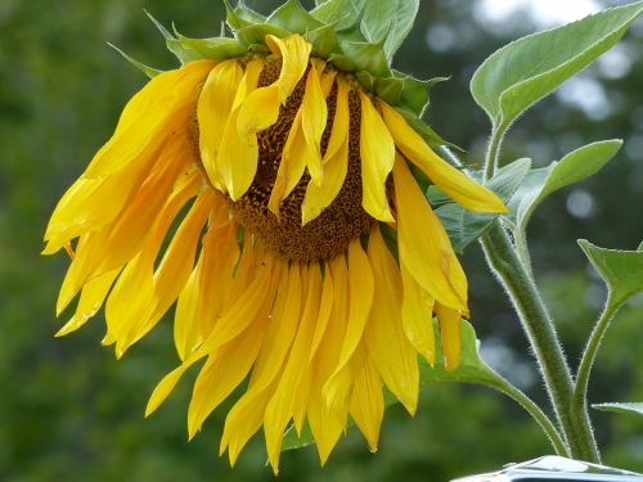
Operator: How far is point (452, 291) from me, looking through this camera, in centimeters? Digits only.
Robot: 98.4
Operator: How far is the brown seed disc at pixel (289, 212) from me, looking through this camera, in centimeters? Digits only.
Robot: 110.0
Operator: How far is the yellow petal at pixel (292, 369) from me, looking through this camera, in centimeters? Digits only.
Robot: 106.2
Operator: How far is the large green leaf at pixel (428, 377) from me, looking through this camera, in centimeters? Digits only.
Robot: 111.8
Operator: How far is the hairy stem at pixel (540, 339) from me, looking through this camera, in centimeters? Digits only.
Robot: 105.6
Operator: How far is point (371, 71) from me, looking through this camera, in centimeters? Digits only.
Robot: 104.2
